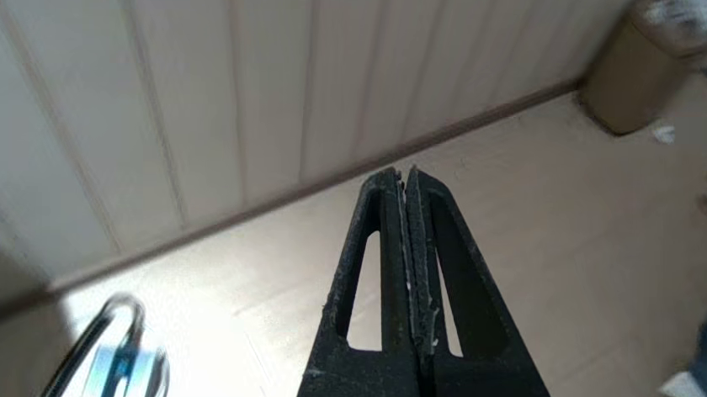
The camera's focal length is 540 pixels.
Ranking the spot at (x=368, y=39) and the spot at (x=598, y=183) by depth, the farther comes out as the spot at (x=598, y=183).
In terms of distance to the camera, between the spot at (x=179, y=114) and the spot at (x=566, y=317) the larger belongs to the spot at (x=566, y=317).
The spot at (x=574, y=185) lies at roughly 1301 millimetres from the camera.
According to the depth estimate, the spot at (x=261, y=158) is 846 millimetres from the camera.
